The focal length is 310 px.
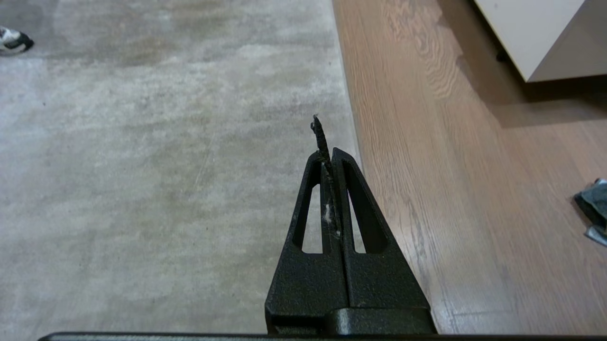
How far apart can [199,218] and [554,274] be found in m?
0.846

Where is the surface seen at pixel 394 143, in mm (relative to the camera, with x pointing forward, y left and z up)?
(890, -262, 88)

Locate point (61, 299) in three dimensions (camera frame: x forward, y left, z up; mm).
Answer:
(734, 582, -302)

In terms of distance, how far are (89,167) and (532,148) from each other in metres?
1.283

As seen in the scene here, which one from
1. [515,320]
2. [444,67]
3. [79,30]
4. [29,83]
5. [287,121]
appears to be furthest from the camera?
[79,30]

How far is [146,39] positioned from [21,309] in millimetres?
992

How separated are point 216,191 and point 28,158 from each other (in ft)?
2.085

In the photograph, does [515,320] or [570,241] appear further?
[570,241]

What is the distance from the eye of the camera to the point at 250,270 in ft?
2.378

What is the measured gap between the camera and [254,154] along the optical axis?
2.950ft

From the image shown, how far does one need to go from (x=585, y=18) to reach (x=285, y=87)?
778 mm

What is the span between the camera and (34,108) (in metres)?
1.063

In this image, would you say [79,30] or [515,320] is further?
[79,30]

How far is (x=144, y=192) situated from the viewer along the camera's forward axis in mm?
861

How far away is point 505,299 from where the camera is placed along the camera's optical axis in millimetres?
659

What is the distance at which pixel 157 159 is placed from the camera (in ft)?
3.006

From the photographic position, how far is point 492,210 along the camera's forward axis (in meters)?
0.762

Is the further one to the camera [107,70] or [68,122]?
[107,70]

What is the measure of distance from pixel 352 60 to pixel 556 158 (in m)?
0.675

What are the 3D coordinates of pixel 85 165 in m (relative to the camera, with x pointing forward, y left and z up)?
(0.923, 0.660, 0.026)

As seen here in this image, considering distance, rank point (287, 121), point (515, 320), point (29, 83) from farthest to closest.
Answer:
point (29, 83)
point (287, 121)
point (515, 320)

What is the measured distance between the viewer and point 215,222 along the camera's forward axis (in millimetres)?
796

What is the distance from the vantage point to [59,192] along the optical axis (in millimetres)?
881
